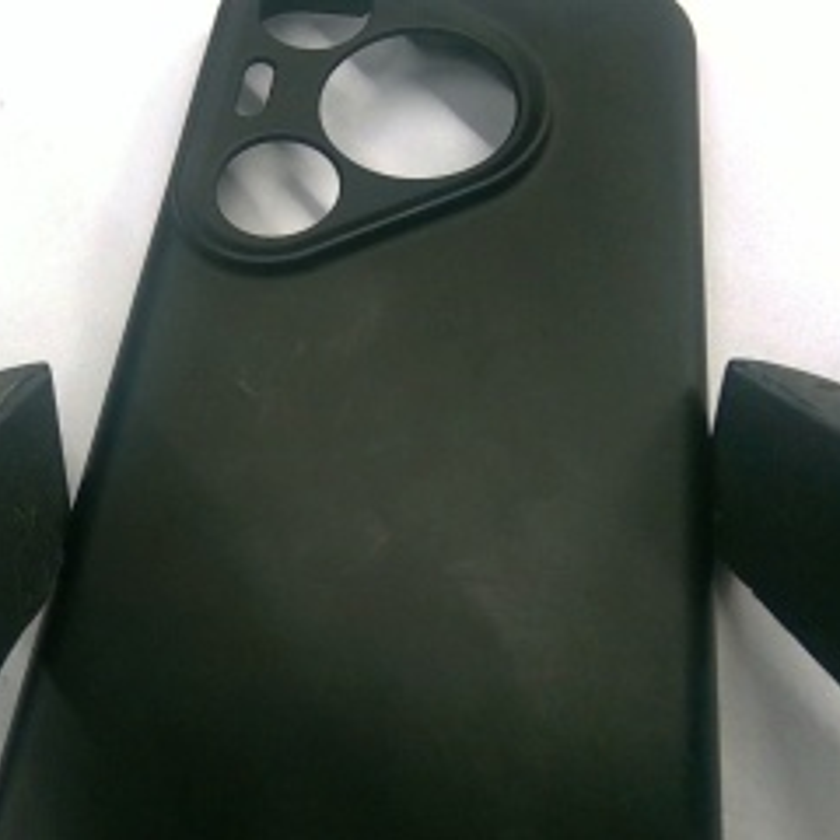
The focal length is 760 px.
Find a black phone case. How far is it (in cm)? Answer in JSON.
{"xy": [376, 645], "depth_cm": 7.6}
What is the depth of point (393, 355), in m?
0.087
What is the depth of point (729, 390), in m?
0.081
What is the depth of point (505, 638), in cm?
7.5
